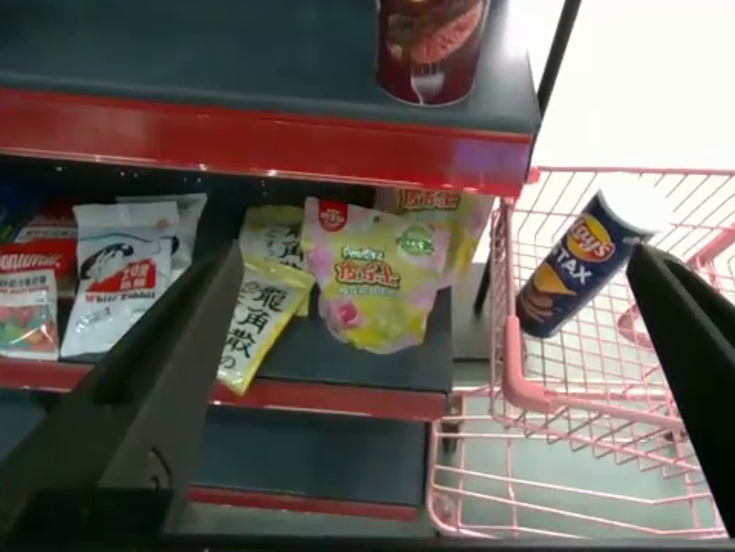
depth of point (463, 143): 30.8 centimeters
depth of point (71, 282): 70.0 centimeters
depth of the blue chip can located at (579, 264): 48.2 centimeters
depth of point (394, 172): 32.2 centimeters
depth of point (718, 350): 8.5 centimeters
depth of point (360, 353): 67.5 centimeters
